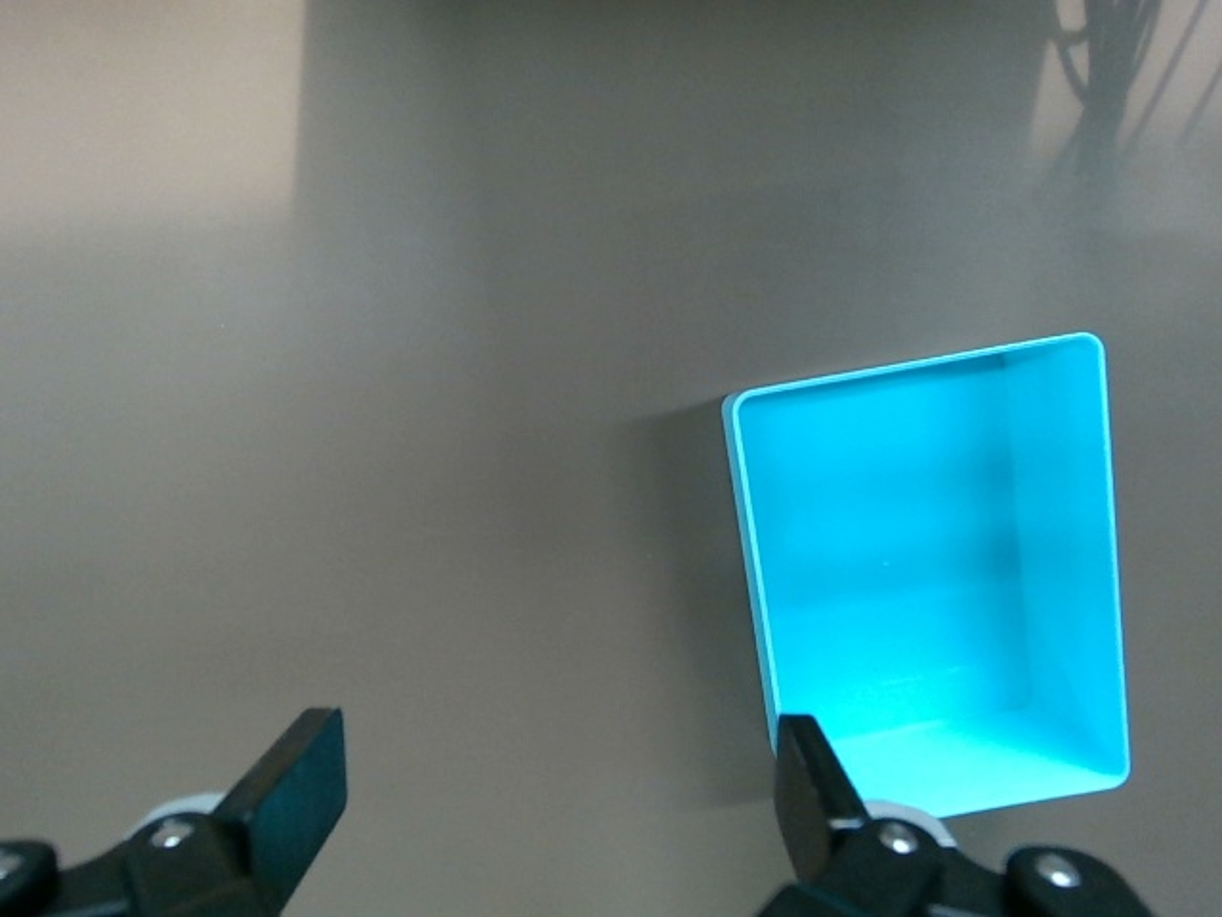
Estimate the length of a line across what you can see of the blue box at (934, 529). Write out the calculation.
Real size ≈ 31.3 cm
Opposite edges: (910, 364), (976, 810)
Apparent size = √((976 − 910)² + (810 − 364)²) = 451 px
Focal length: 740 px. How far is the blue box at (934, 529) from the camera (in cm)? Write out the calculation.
Depth = focal length × real size / apparent size = 740 × 31.3 / 451 = 51.4 cm
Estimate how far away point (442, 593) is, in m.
0.55
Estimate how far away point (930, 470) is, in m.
0.56
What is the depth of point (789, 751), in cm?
13.5
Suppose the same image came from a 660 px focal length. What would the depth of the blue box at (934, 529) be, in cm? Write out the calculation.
Depth = focal length × real size / apparent size = 660 × 31.3 / 451 = 45.8 cm
